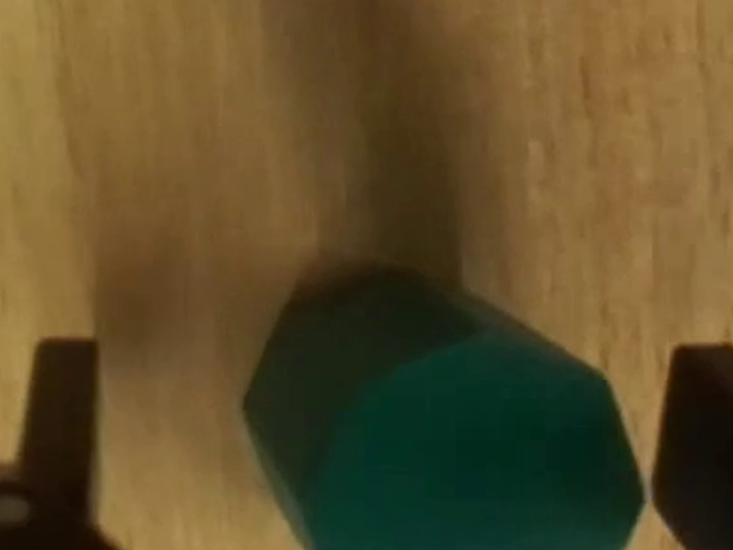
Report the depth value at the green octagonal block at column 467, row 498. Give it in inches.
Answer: 6.1 inches
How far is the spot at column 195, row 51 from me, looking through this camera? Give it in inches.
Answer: 7.1 inches
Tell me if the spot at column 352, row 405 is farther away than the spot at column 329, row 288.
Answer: nope
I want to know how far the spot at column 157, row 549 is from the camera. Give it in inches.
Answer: 7.5 inches
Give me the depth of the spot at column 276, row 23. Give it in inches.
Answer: 7.1 inches
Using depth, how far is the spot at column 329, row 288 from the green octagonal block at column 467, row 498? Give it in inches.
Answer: 1.7 inches
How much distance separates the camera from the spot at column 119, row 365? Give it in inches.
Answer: 7.3 inches
